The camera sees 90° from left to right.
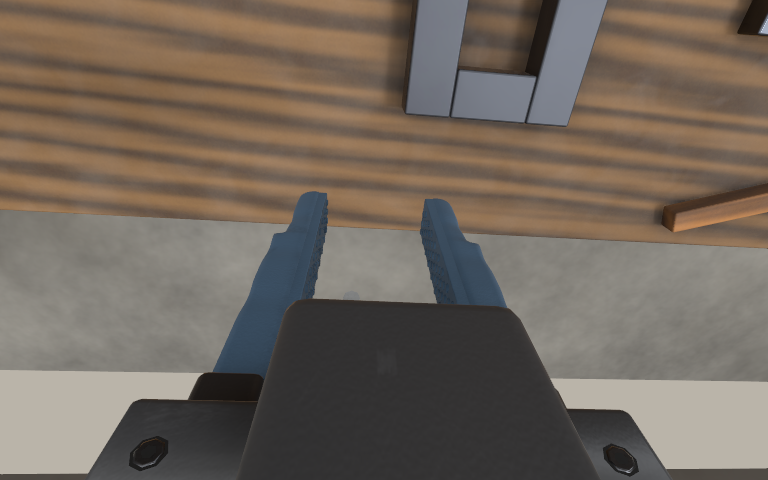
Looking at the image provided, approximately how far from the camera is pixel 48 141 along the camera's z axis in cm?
31.5

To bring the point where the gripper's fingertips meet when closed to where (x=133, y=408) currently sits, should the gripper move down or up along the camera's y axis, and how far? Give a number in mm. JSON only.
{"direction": "down", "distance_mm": 37}

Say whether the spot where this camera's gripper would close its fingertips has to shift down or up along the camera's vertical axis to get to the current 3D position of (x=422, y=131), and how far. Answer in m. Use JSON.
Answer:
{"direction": "up", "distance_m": 0.080}

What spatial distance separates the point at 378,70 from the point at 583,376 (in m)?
1.76

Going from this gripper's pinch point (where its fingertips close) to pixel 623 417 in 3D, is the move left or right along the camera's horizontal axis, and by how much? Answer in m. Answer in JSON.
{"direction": "right", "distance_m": 0.043}

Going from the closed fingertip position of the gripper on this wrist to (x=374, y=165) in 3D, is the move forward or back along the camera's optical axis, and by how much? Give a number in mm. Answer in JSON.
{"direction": "forward", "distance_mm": 172}

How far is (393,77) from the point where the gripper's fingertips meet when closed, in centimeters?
17.9

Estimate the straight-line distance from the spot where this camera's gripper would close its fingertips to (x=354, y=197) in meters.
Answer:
0.19

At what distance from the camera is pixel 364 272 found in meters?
1.32

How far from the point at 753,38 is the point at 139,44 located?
471 mm

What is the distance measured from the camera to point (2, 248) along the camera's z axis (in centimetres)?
120.2

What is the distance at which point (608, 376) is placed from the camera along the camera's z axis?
1.67 metres

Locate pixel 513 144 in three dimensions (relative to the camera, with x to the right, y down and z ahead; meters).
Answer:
(0.113, -0.083, 0.338)

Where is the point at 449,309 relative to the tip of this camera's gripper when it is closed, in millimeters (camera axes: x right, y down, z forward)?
(12, 21, -118)

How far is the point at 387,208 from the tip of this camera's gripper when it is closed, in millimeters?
195

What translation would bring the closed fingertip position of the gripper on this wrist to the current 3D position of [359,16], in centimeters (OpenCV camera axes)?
(-1.4, -15.1, 11.4)

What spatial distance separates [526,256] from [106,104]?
49.41 inches

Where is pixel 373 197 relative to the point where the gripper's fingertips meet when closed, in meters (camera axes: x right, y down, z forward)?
(-0.006, -0.027, 0.188)

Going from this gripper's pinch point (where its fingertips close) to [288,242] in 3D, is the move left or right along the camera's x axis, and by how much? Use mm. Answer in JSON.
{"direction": "left", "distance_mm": 27}

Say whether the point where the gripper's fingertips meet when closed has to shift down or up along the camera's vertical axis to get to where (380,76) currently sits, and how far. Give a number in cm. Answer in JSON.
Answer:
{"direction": "up", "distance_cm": 11.7}
